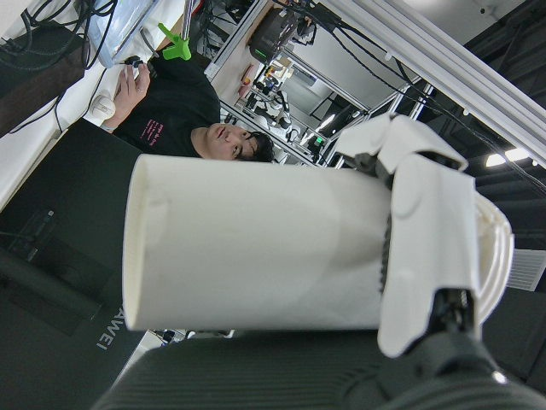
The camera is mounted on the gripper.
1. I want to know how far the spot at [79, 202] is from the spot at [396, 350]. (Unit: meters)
0.71 m
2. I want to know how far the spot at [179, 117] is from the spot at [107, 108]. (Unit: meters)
0.45 m
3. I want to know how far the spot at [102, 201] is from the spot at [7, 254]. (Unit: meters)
0.17 m
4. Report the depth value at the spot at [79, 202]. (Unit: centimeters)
69 cm
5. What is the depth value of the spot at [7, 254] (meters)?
0.57 m
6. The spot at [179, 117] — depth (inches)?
58 in
